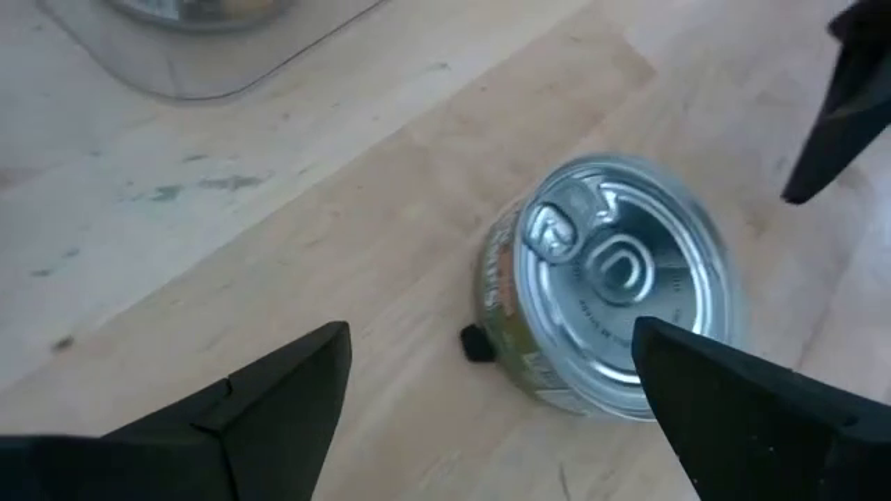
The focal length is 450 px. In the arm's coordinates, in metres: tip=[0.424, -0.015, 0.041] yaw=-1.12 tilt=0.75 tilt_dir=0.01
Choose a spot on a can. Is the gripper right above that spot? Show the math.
Can: pixel (611, 323)
Where the gripper would land: (430, 352)
Offset right in the image ≈ 0.045 m
Offset up in the image ≈ 0.007 m
Image right, in the arm's axes = (cos(yaw), sin(yaw)) = (cos(-1.12), sin(-1.12)) = (0.436, -0.900)
Image up, in the arm's axes = (-sin(yaw), cos(yaw)) = (0.900, 0.436)
Move = offset right × image right + offset up × image up = 0.045 × (0.436, -0.900) + 0.007 × (0.900, 0.436) = (0.026, -0.037) m
Target = tip + move = (0.424, -0.015) + (0.026, -0.037) = (0.450, -0.052) m
Distance to move = √(0.026² + (-0.037)²) = 0.045 m
Lined up (within 0.02 m)? 0.045 ≥ 0.02, so no
